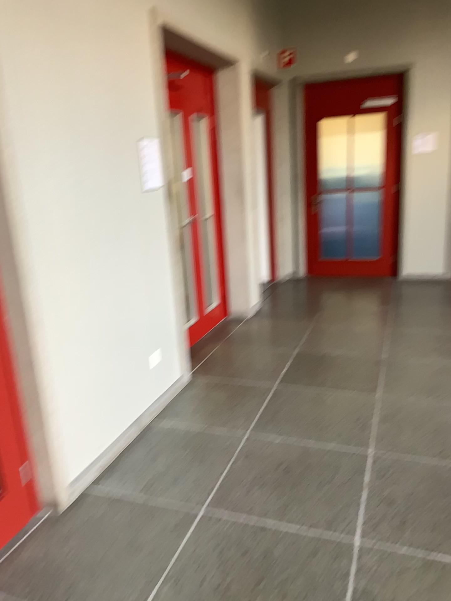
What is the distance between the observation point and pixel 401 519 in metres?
2.19

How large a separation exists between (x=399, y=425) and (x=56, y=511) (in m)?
1.92

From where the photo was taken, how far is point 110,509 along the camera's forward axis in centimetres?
235

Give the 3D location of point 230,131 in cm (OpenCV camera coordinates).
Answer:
(4, -161, 480)

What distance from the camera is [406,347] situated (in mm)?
4082

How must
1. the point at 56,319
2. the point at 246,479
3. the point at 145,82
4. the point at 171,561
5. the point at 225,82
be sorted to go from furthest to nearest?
the point at 225,82 > the point at 145,82 > the point at 246,479 > the point at 56,319 > the point at 171,561

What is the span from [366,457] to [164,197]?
2.05m

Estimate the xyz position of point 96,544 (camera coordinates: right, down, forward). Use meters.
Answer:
(-0.55, 1.05, 2.13)

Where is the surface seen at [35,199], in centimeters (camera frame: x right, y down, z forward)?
(-83, -43, 218)

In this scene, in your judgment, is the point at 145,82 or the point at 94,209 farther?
the point at 145,82

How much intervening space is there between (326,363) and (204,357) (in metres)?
1.01

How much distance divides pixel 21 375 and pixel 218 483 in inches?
42.8

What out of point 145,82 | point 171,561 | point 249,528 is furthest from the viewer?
point 145,82

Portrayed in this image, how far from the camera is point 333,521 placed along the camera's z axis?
7.21 feet

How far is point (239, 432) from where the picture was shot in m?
2.98

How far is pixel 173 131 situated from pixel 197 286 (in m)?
1.35

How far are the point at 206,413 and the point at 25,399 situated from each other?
4.32ft

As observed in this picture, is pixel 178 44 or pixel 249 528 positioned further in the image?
pixel 178 44

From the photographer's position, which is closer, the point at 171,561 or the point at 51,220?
the point at 171,561

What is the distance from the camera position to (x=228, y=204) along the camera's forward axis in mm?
4957

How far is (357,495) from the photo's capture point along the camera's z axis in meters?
2.36

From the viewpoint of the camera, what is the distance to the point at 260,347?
14.2 feet

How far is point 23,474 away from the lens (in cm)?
227
